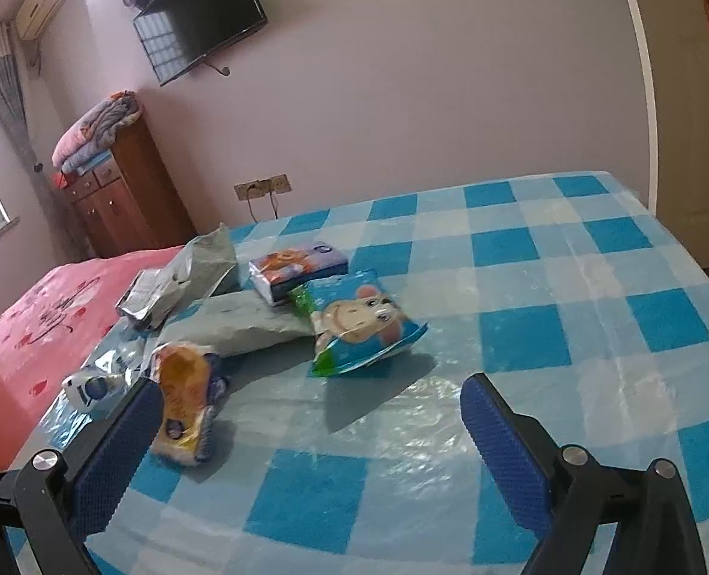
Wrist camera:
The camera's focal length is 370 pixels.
which is deeper the spot at (234, 145) or the spot at (508, 247)

the spot at (234, 145)

Tell me how much more distant the spot at (231, 221) is than the spot at (296, 155). (Unit: millimeters)

approx. 400 millimetres

Ranking the spot at (505, 21) and the spot at (321, 434) by distance from the camera, which comes out farther?

the spot at (505, 21)

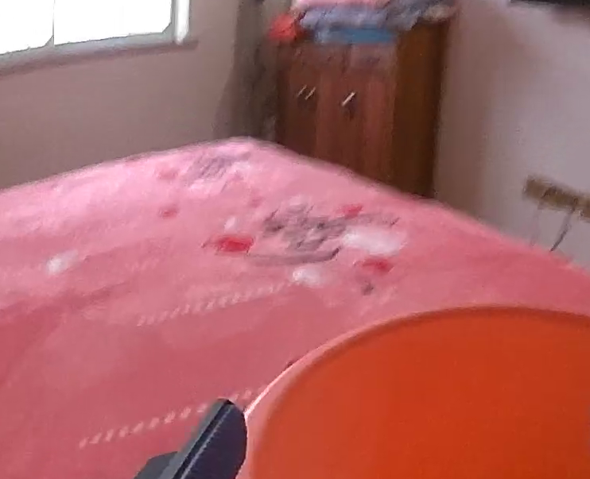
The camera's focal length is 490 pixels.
which is deeper the spot at (74, 140) or the spot at (451, 442)

the spot at (74, 140)

Tell me how much more distant the spot at (160, 20) is than the spot at (498, 353). (Unit: millimeters)

approx. 2240 millimetres

Ranking the spot at (141, 352) and the spot at (563, 156) by distance from the camera, which comes out farther?

the spot at (563, 156)

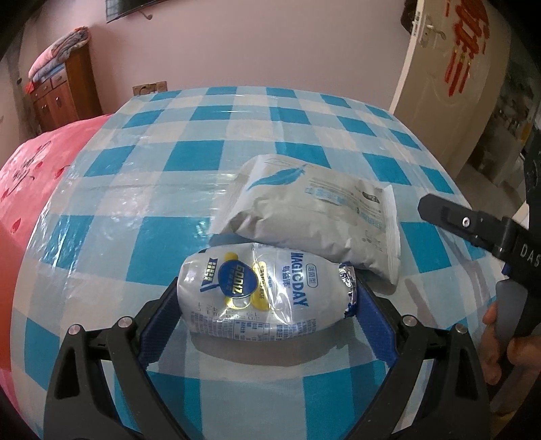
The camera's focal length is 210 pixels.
which is deeper the spot at (253, 64) or the spot at (204, 243)

the spot at (253, 64)

Ranking the spot at (174, 336) and the spot at (335, 91) by distance from the camera, which comes out farther?

the spot at (335, 91)

